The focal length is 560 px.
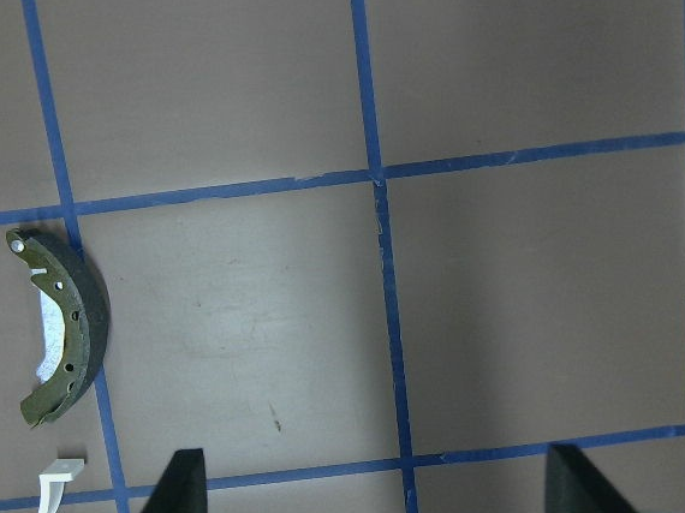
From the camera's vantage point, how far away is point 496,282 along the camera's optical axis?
444 millimetres

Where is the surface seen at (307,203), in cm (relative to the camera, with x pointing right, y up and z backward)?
(-2.7, 4.1, -43.0)

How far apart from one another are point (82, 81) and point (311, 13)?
0.178 meters

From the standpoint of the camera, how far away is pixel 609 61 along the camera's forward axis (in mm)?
420

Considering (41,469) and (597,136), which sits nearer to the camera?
(597,136)

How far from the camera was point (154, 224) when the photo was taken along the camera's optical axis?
0.429 m

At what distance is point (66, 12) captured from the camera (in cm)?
40.4

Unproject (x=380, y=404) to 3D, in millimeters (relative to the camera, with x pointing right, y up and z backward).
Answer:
(31, -121, -457)

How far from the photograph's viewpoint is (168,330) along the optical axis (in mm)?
443

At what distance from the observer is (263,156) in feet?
1.391

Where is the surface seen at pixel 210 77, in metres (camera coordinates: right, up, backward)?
(-0.098, 0.134, -0.414)

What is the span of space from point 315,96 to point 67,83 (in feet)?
0.608

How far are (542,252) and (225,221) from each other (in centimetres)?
24.9

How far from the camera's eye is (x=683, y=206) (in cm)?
43.8

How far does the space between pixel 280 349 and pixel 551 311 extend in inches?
8.58

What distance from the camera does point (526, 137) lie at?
1.401 ft

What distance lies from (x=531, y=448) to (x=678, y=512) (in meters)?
0.142

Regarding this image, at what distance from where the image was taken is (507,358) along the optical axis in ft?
1.488

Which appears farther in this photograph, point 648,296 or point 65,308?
point 648,296

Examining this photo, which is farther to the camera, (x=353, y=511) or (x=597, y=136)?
(x=353, y=511)

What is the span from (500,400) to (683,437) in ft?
0.518
